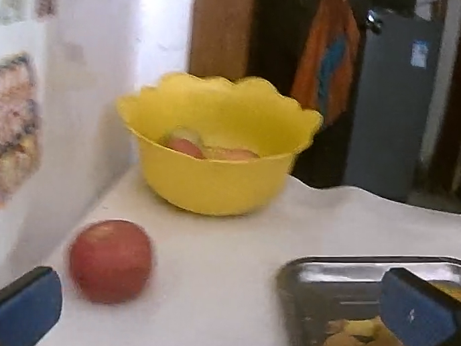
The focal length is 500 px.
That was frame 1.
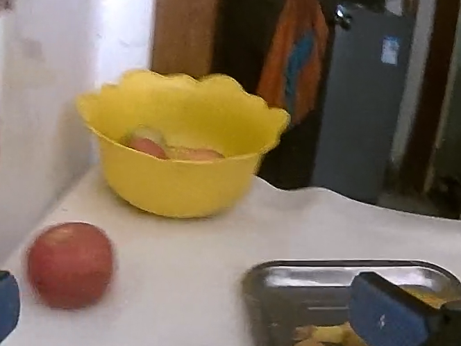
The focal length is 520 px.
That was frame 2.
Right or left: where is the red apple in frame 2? left
